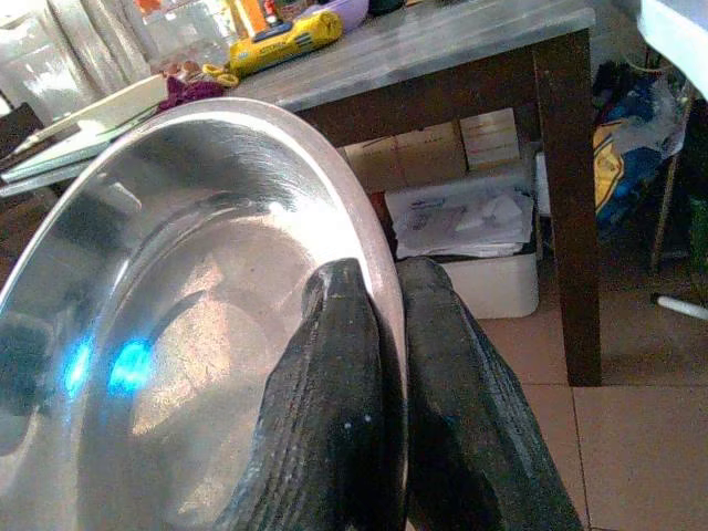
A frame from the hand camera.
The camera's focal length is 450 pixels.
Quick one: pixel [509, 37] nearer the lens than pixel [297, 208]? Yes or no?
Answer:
No
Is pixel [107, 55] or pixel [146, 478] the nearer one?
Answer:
Closer: pixel [146, 478]
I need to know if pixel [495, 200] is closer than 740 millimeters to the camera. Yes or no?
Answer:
No
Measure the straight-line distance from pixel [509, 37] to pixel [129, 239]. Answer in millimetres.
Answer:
Around 500 millimeters, point to point.
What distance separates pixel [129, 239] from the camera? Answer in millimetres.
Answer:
159 millimeters or so.
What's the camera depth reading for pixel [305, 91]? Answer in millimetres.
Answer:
639 millimeters, roughly.
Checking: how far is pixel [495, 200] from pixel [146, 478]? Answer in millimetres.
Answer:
It's about 980 millimeters.
